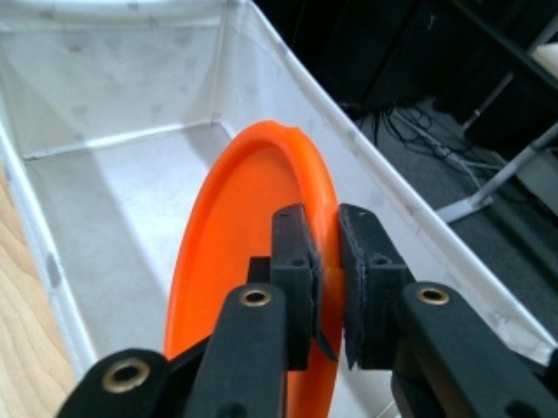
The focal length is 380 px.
(1) How much distance lies between the spot at pixel (370, 74) and the spot at pixel (482, 173), point to point?
A) 43 inches B) 30 inches
Solution: B
(2) Tell which is farther away: the spot at pixel (316, 397) or the spot at pixel (225, 242).
A) the spot at pixel (225, 242) B) the spot at pixel (316, 397)
Solution: A
(3) Give the depth of the spot at pixel (286, 267) relative to the camera.
A) 1 inch B) 3 inches
Solution: B
(4) The spot at pixel (316, 397) is how far from the spot at pixel (302, 103)?
A) 8 inches B) 27 inches C) 14 inches D) 4 inches
Solution: C
(5) What's the depth to the spot at pixel (25, 157)?
A) 17 inches B) 8 inches C) 2 inches D) 4 inches
Solution: A
(6) Tell me how far into the scene the spot at pixel (302, 103) sits, measured from the camera.
A) 29 inches B) 16 inches
Solution: B
(7) What depth does the camera see the spot at pixel (482, 173) at?
A) 71 inches B) 108 inches
Solution: A
